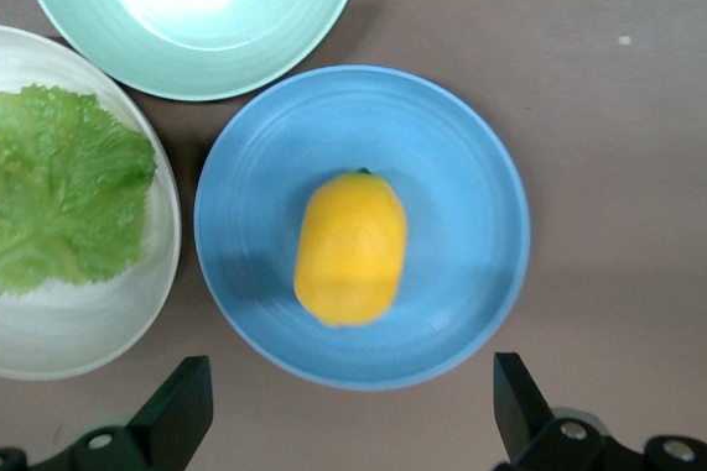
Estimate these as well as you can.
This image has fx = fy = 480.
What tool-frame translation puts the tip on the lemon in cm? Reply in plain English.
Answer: About 0.5 cm to the left, 2.3 cm up and 8.6 cm forward.
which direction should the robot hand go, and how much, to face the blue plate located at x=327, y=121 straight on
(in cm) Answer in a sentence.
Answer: Move 2.2 cm to the left and 8.5 cm up.
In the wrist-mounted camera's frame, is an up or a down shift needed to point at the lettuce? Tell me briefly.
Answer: Up, in the camera frame.
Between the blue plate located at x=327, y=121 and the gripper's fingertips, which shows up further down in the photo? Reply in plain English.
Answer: In the photo, the gripper's fingertips appear further down.
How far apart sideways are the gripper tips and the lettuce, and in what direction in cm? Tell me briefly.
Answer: 18.2 cm to the left, approximately.
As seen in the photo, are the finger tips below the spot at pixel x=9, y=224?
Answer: Yes.
